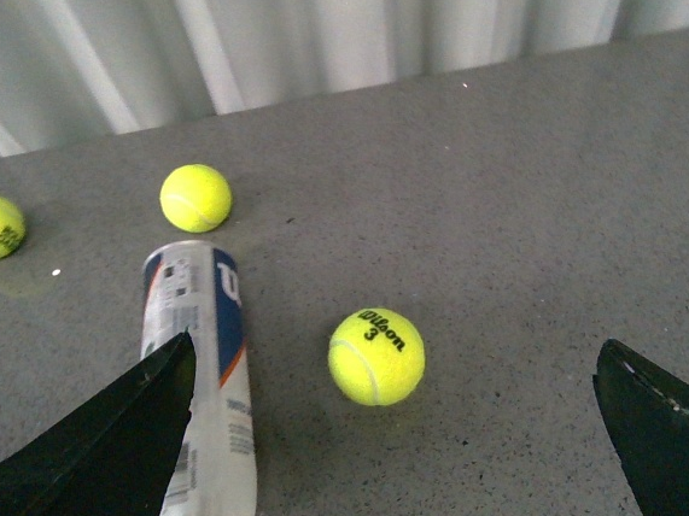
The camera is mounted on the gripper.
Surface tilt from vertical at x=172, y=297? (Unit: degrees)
Roughly 85°
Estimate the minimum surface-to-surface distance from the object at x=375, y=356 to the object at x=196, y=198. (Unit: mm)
Roughly 193 mm
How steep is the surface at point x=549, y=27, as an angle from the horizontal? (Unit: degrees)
Roughly 90°
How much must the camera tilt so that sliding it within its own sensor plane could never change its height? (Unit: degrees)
Roughly 41°
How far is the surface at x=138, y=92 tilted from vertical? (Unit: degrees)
Roughly 6°
